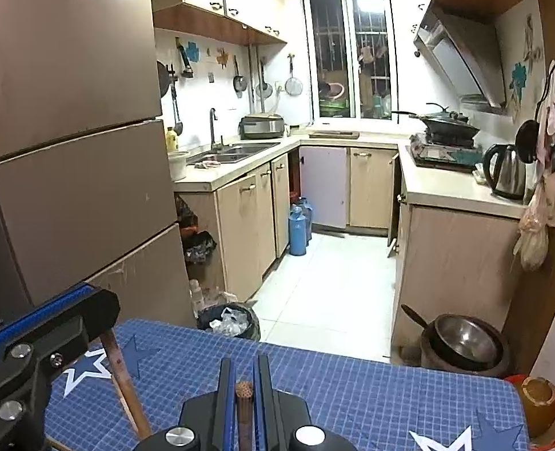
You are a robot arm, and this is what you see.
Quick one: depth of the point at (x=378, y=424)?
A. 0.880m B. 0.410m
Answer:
B
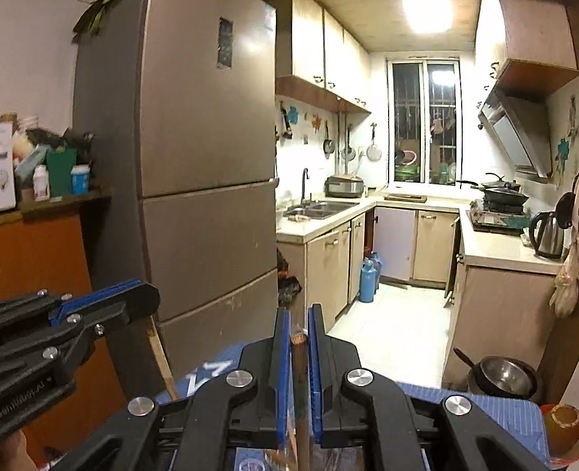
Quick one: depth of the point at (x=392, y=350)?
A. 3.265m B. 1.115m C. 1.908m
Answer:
C
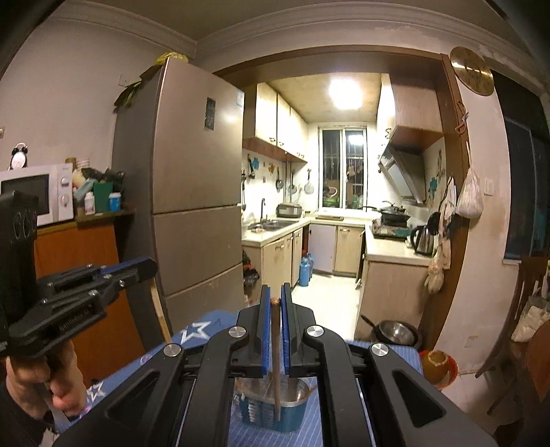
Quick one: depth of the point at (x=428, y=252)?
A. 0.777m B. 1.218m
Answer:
B
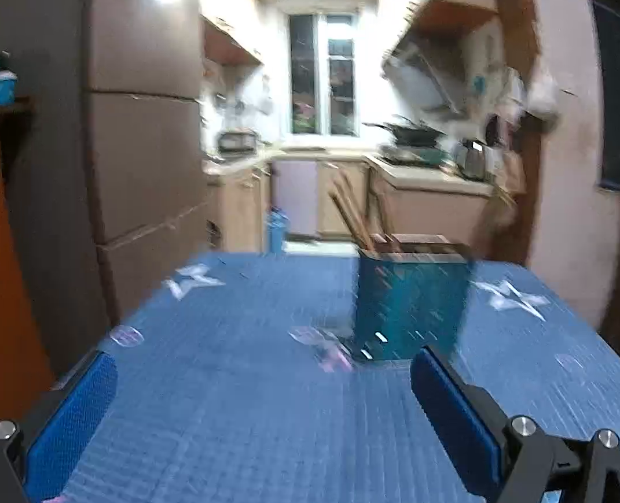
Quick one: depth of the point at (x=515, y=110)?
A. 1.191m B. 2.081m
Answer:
A
